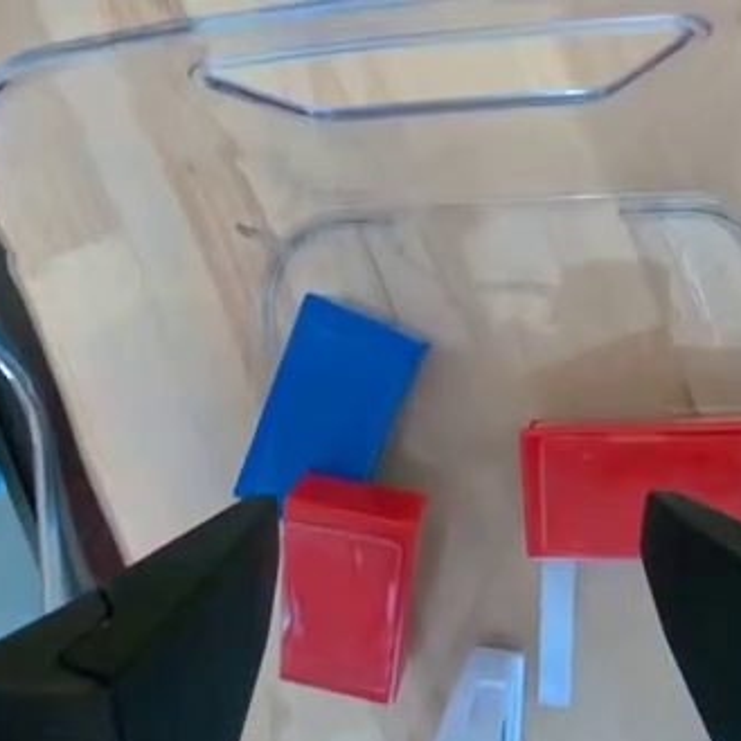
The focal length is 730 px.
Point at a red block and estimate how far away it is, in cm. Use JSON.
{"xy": [350, 521], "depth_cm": 18.8}
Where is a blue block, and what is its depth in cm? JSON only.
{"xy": [350, 361], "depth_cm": 19.9}
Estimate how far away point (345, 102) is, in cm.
20.7
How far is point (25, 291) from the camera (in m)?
0.243
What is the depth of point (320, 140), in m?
0.210
